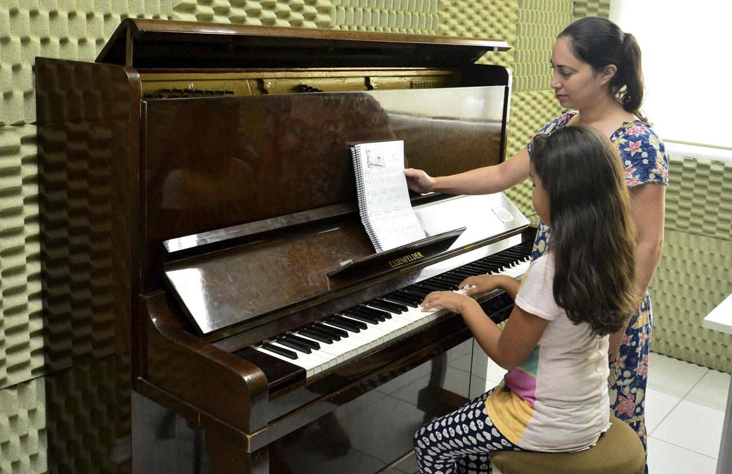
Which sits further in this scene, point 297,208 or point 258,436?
point 297,208

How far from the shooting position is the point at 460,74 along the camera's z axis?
10.2 ft

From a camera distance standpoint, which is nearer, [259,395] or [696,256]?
[259,395]

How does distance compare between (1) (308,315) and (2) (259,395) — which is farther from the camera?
(1) (308,315)

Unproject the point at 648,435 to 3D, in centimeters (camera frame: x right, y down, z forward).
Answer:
(138, 97, 362)

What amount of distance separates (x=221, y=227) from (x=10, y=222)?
0.58m

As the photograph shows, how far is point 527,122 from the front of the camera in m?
4.42

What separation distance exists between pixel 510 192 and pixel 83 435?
2909mm

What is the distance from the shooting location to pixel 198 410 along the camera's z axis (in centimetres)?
176

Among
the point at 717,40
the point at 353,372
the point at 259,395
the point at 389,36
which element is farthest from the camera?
the point at 717,40

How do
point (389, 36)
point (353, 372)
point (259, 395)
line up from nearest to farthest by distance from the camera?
point (259, 395), point (353, 372), point (389, 36)

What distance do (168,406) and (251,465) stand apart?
287 millimetres

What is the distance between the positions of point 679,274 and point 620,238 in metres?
2.86

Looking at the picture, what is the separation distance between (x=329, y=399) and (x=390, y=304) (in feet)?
1.44

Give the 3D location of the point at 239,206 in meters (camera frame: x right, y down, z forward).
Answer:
(-0.35, -0.08, 2.07)

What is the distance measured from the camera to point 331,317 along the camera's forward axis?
211 centimetres

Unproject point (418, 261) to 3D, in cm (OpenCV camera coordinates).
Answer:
(18, 8, 247)

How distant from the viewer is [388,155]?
249 cm

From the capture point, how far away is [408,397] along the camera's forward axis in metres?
2.88

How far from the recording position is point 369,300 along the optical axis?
2.26 meters

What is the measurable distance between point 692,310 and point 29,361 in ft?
12.1

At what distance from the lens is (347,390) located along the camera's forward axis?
1940 mm

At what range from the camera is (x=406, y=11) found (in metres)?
3.29
